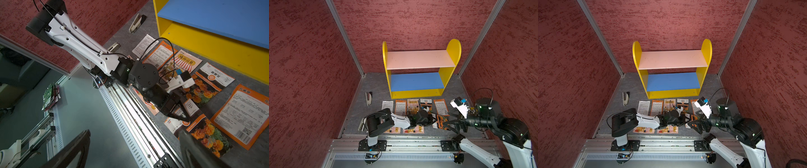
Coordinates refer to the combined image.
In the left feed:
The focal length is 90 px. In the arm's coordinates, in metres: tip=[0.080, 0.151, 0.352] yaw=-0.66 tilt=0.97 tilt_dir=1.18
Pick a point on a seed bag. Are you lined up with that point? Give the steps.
Seed bag: pixel (203, 132)
Where the gripper would land, going straight down: (164, 133)
Error right in the image ~ 0.122 m
Error up in the image ~ 0.005 m
Image right, in the arm's axes = (cos(yaw), sin(yaw)) = (cos(-0.66), sin(-0.66)) = (0.790, -0.613)
Image up, in the arm's axes = (-sin(yaw), cos(yaw)) = (0.613, 0.790)
Move = error right * image right + error up * image up = 0.122 * (0.790, -0.613) + 0.005 * (0.613, 0.790) = (0.099, -0.071) m
Target = tip + move = (0.080, 0.151) + (0.099, -0.071) = (0.179, 0.080) m
Distance to move = sqrt(0.099**2 + (-0.071)**2) = 0.122 m
Lined up (within 0.02 m)? 0.122 >= 0.02, so no
